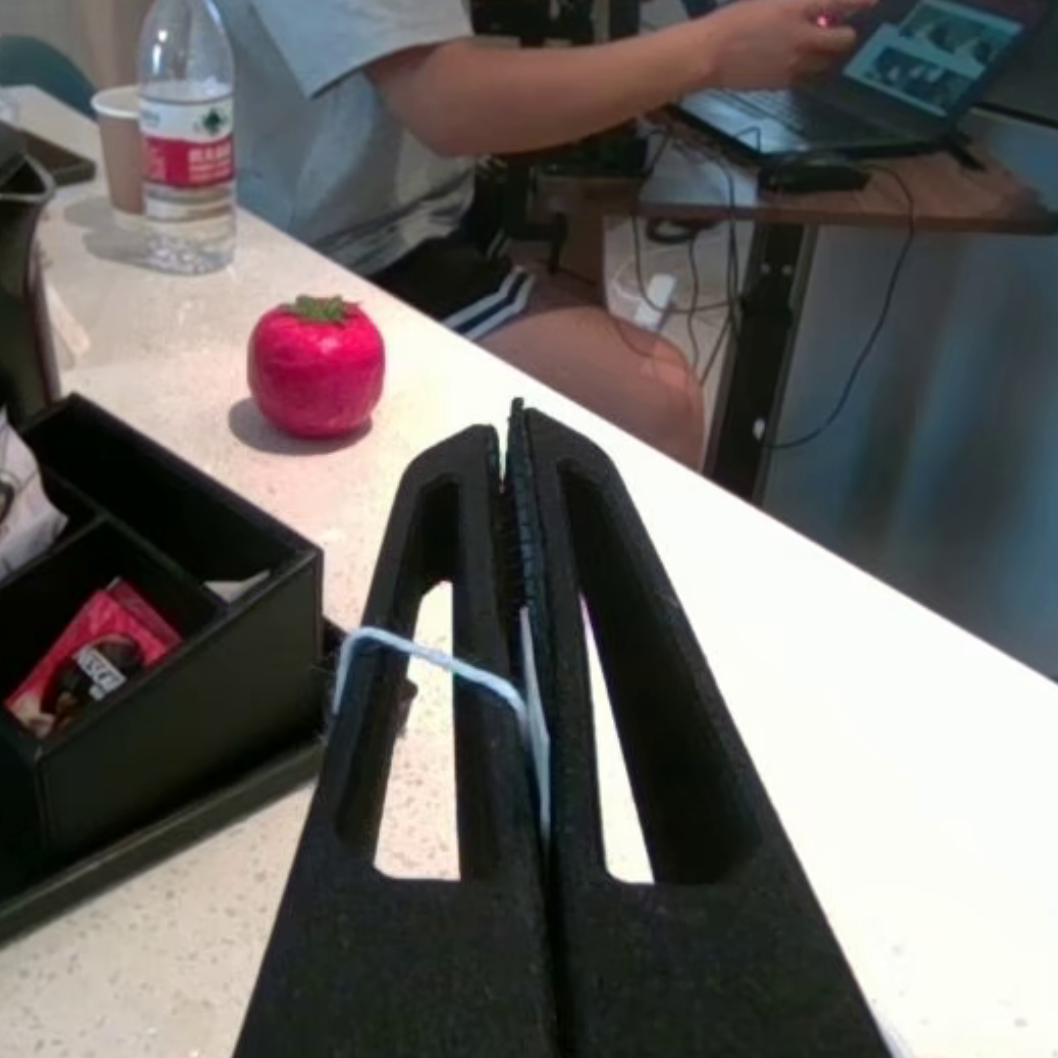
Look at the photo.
Prompt: If this image loads line by line from the top down, which of the red packet at pixel [90, 651] or the red ornament at pixel [316, 367] appears on screen first?
Response: The red ornament.

Prompt: In a horizontally flipped copy of this image, which side of the red ornament at pixel [316, 367] would the red packet at pixel [90, 651] be on, right or left?
Response: Right.

Prompt: In a top-to-bottom list of what's in the photo, would the red packet at pixel [90, 651] be placed ahead of the red ornament at pixel [316, 367]?
Response: No.

Prompt: Suppose I rotate this shot 90° clockwise to make it portrait. Will the red packet at pixel [90, 651] sit lower or higher in the frame than the red ornament at pixel [316, 367]?
Response: Higher.

